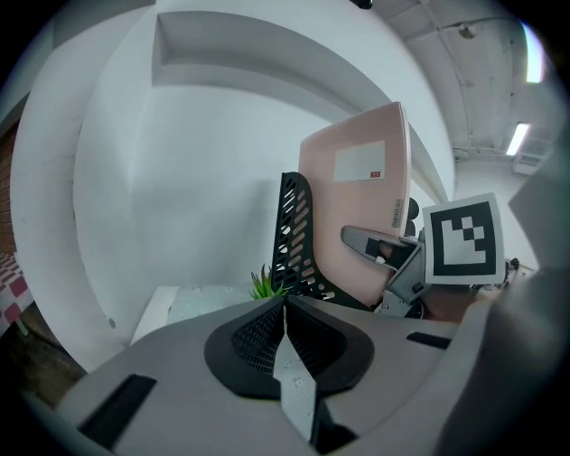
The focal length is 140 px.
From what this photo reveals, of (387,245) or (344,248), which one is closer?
(387,245)

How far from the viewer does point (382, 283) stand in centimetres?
14.5

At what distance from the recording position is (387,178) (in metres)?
0.14

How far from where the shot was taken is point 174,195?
29.2cm

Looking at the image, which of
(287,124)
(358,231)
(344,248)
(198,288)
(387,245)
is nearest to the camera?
(387,245)

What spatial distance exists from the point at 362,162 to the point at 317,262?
0.17 m

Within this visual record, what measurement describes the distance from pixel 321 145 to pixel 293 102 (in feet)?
1.00

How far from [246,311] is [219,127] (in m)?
0.42

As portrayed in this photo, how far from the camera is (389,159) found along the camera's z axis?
0.460 ft

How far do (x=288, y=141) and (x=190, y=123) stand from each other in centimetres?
29.0

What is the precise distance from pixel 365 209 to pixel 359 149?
0.09m

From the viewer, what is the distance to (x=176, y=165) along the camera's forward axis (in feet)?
0.91

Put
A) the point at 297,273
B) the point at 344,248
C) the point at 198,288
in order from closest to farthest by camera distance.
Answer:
the point at 344,248
the point at 297,273
the point at 198,288

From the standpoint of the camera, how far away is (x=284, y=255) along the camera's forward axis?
0.925 ft

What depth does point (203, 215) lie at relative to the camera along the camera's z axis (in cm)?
33.6

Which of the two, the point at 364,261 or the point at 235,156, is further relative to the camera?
the point at 235,156

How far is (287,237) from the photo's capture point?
0.28m

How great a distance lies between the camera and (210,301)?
0.28 metres

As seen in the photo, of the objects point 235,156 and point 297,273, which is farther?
point 235,156

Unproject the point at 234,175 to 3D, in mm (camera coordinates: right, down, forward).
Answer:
(-139, -144, 348)

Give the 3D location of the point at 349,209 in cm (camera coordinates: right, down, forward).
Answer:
(9.2, -2.7, 18.4)

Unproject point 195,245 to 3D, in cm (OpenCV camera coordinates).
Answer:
(-25.0, 4.8, 34.1)

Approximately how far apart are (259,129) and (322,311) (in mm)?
443
